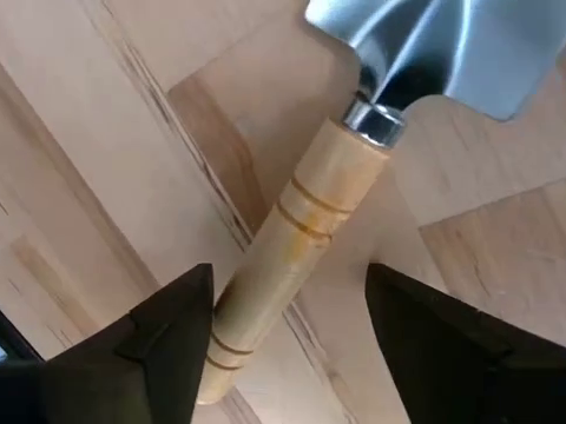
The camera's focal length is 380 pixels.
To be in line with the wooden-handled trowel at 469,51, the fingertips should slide 2.9 centimeters to the right.
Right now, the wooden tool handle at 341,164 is 4.2 centimeters from the gripper tips.
